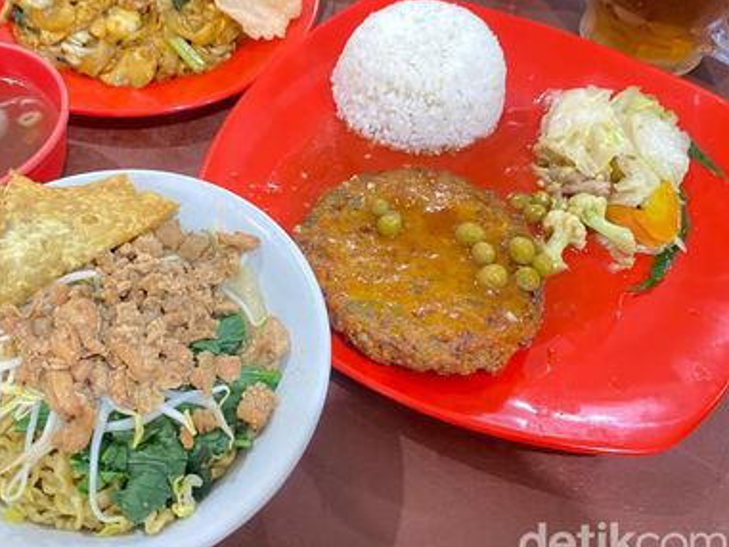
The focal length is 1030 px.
Q1. Which lies at the greater depth: the fried patty with sauce @ (418, 272) or the red serving tray @ (121, 98)?
A1. red serving tray

Q2. Can you estimate how far the red serving tray @ (121, 98) is from the fried patty with sauce @ (418, 272) in meters? Roughly is fine.
A2. 0.19

Q3. Distance of the point at (427, 333) from the lens in meters? Roughly is fine.
A3. 0.44

Q4. Compute the depth of the point at (712, 444) in camera coordinates. I need it in meters. Roughly is fine.
A4. 0.44

Q5. distance from camera to the point at (404, 255) in meters? Roughly is fine.
A5. 0.47

